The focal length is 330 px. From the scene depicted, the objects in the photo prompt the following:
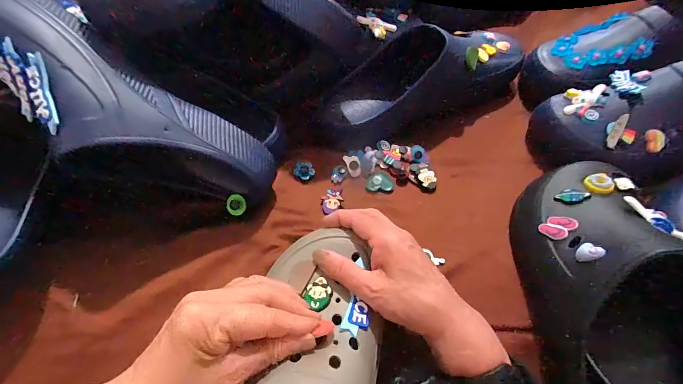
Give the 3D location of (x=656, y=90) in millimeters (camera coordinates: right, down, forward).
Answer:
(345, -112, 358)

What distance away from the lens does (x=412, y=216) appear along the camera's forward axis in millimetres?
372

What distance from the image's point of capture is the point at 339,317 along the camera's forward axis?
0.259m

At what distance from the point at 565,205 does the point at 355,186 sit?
21.7 centimetres

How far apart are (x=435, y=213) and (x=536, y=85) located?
24.1 cm

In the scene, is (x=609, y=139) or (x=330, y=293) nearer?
(x=330, y=293)

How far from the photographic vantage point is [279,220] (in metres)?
0.366

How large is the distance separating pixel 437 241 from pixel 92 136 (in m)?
0.333

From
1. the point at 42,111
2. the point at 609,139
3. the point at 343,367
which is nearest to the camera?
the point at 343,367

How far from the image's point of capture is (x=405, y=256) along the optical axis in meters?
0.253

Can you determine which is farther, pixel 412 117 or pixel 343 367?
pixel 412 117

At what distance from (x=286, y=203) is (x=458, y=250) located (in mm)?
197

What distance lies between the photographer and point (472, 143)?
1.423 ft

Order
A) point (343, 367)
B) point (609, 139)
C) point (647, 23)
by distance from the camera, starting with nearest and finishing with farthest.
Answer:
point (343, 367), point (609, 139), point (647, 23)

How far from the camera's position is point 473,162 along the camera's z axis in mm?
418

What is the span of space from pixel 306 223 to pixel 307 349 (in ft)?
0.522

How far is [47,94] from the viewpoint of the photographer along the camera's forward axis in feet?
0.858

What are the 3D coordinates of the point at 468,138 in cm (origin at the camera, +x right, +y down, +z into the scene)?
(17.0, -7.2, 43.8)

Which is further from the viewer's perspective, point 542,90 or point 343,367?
point 542,90

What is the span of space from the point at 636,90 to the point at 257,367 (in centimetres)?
46.7

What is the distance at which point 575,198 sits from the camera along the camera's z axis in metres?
0.318

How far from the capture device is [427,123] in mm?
430

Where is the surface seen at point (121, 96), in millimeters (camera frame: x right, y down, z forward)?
(-193, -84, 287)
